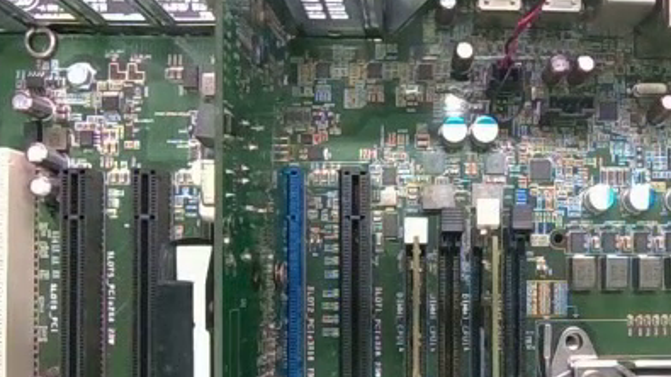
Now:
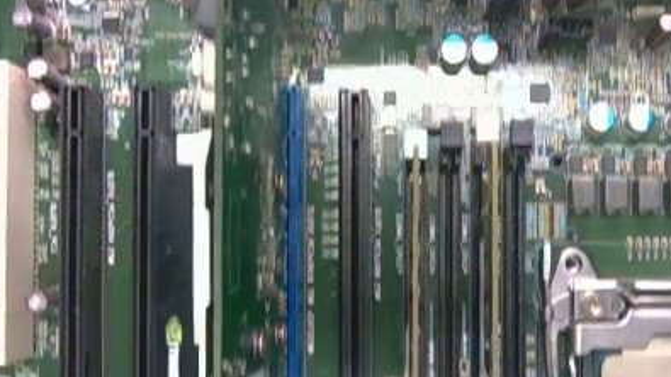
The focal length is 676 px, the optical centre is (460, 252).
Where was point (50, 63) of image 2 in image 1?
[49, 145]
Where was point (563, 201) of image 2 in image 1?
[563, 278]
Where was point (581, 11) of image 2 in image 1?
[582, 88]
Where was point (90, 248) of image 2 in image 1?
[91, 329]
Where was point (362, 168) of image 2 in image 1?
[362, 247]
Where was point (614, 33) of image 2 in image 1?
[614, 109]
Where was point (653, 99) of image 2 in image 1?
[653, 175]
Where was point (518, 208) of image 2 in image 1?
[519, 286]
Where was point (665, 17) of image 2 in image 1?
[666, 98]
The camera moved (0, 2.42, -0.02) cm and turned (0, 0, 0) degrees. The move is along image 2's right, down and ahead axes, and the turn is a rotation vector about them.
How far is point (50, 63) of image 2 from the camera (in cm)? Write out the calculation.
In image 1: (49, 145)
Lens distortion: too large to triangulate
Depth ≈ 20.1 cm
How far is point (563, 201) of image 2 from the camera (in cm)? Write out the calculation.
In image 1: (563, 278)
Lens distortion: small
With the camera's turn undone = (563, 278) rotated by (0, 0, 0) degrees = (563, 278)
Parallax in y = 278 − 201 = 77 px
Pixels from centre = 278 − 252 = 26 px
Depth = (focal length × move down − pixels from centre × move ahead) ÷ parallax = (676 × 2.42 − 26 × (-0.02)) ÷ 77 = (1635.92 − (-0.52)) ÷ 77 = 1636.44 ÷ 77 = 21.3 cm
